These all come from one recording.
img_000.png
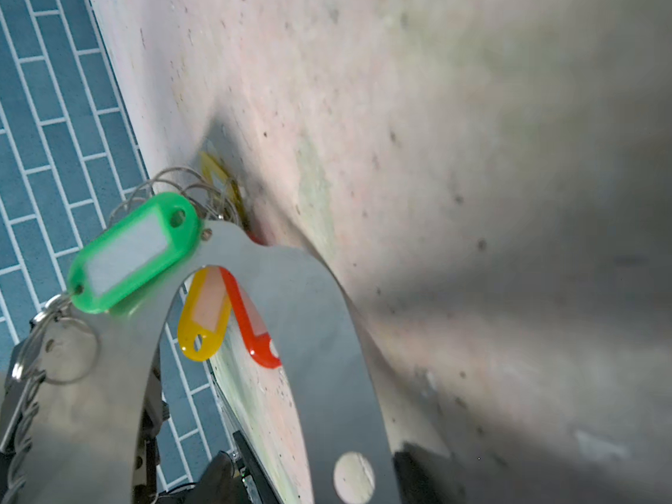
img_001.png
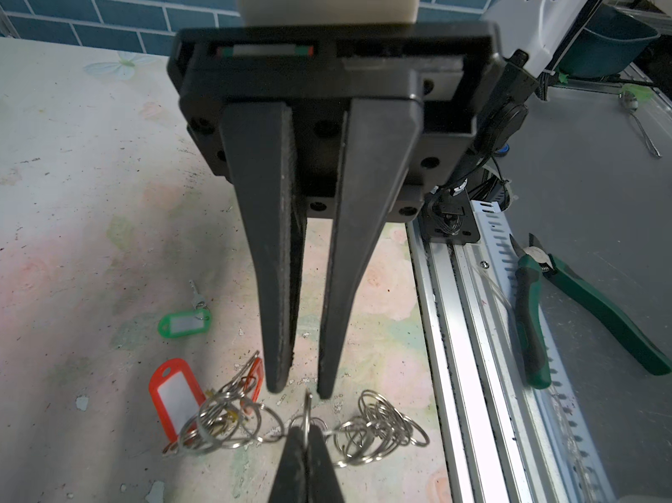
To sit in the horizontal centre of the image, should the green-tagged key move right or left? right
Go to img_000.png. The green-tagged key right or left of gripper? left
